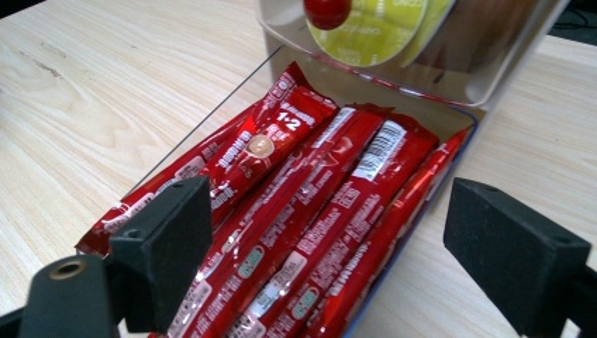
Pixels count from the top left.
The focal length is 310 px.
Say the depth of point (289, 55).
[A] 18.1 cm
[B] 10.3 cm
A
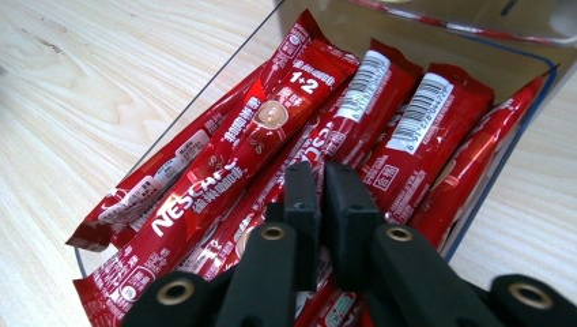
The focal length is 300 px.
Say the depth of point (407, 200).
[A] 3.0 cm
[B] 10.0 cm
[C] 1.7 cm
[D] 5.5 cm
B
